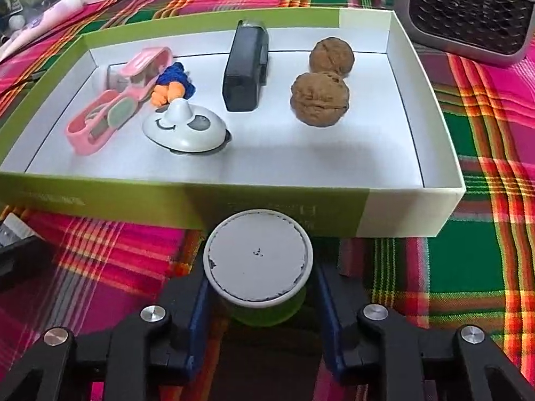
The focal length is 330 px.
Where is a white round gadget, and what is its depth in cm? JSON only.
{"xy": [180, 127], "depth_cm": 15.4}
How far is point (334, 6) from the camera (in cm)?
28.1
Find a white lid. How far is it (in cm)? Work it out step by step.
Position in the image: (257, 257)
Endpoints: (203, 258), (312, 258)
Apparent span = 312 - 203 = 109 px
Actual span ≈ 3.4 cm
Distance = focal length · actual span / apparent span = 330 · 3.4 / 109 = 10.3 cm
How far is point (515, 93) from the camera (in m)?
0.177
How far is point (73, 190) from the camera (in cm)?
13.1
